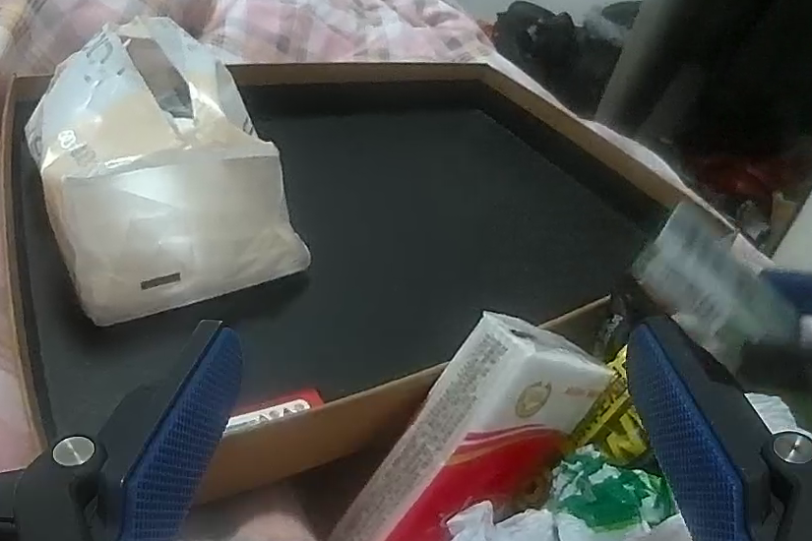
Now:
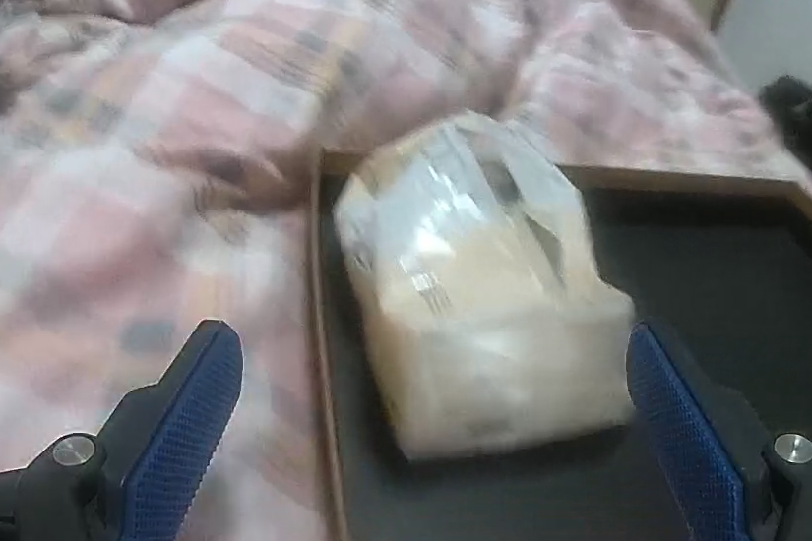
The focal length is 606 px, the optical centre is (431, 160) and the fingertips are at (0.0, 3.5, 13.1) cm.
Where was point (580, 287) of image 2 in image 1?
[213, 132]
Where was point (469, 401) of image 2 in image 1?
[131, 250]
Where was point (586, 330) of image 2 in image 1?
[229, 170]
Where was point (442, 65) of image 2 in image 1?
out of view
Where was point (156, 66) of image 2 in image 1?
out of view
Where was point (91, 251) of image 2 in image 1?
out of view
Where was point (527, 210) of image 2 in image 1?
[177, 83]
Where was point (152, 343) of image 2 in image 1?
out of view
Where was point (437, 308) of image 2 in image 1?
[83, 161]
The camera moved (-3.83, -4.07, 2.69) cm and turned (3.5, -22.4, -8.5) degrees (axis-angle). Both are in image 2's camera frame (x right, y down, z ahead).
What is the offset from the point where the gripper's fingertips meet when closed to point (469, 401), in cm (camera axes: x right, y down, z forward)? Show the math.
Match in image 1: (131, 250)
Lens distortion: large, but it has little effect on this depth
Without the rotation = (131, 250) rotated by (-3.5, 22.4, 8.5) degrees = (376, 252)
Shift in y = 252 − 401 = -149 px
Pixels from centre = 252 − 160 = 92 px
Depth = (focal length × move down − pixels from centre × move ahead) / shift = (606 × (-4.07) − 92 × 2.69) / (-149) = (-2466.42 − 247.48) / (-149) = -2713.9 / (-149) = 18.2 cm
Right of the camera ≈ 1.2 cm
Down from the camera ≈ 7.7 cm
Offset = (right, down, depth) − fingertips = (1.2, 7.7, 18.2) − (0.0, 3.5, 13.1) = (1.2, 4.2, 5.1) cm
Between the fingers? no
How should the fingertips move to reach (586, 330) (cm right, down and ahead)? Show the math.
Match in image 1: (229, 170)
Lens distortion: too large to triangulate
Estimated depth ≈ 18.1 cm
Right of the camera ≈ 4.9 cm
Down from the camera ≈ 5.4 cm
Offset = (right, down, depth) − fingertips = (4.9, 5.4, 18.1) − (0.0, 3.5, 13.1) = (4.9, 1.9, 5.0) cm
Between the fingers? no
